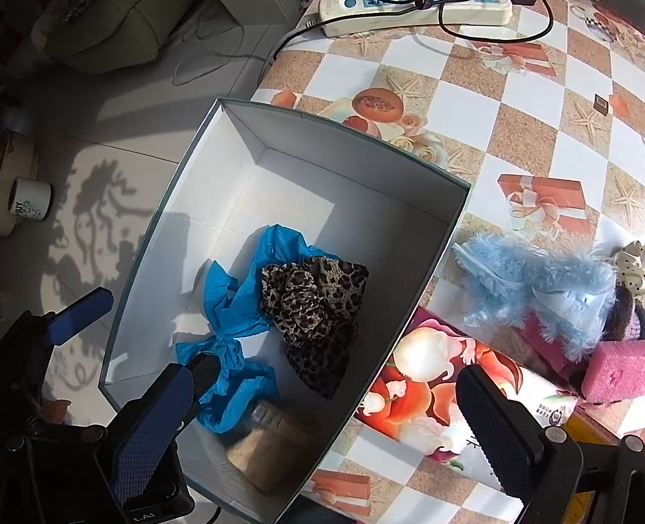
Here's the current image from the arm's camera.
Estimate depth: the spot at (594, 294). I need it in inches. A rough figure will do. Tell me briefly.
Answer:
Estimated at 6 inches.
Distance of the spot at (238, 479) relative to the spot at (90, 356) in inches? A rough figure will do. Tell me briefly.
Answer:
Estimated: 55 inches.
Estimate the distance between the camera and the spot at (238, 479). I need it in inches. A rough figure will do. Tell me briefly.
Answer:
Roughly 9 inches.
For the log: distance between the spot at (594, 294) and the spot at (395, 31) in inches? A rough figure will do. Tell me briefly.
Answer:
Best guess: 13 inches.
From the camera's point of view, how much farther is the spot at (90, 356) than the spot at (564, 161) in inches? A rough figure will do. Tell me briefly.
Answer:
Something like 36 inches.
